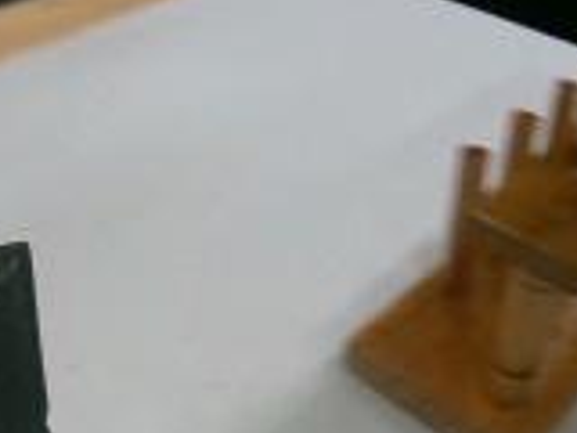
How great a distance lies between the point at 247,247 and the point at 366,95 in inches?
5.39

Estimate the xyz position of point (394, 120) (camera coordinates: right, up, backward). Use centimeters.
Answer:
(5.4, 4.8, -39.5)

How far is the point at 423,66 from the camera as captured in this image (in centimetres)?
44.2

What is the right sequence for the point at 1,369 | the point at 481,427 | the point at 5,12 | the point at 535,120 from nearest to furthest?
the point at 1,369 → the point at 481,427 → the point at 535,120 → the point at 5,12

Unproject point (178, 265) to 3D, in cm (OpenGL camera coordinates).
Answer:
(-4.2, -1.9, -30.5)

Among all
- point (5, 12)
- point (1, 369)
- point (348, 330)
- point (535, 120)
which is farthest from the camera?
point (5, 12)

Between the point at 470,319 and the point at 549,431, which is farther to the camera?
the point at 470,319

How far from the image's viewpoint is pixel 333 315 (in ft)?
0.94

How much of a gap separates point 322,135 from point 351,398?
16.1cm

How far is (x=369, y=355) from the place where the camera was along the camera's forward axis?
0.25 meters

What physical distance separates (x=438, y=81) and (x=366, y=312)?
0.611 ft

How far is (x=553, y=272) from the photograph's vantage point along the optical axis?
0.603ft

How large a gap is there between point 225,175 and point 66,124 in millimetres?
87

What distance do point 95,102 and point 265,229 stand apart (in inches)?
5.13

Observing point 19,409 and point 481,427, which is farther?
point 481,427

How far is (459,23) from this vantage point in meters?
0.49

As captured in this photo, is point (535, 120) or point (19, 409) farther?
point (535, 120)

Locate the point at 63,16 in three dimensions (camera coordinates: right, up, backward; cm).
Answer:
(-14.5, 12.9, -52.0)

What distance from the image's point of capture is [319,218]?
330 millimetres

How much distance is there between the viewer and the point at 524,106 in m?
0.41

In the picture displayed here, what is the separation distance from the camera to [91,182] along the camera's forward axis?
13.65 inches

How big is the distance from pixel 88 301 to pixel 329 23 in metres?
0.26

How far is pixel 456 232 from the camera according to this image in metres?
0.26
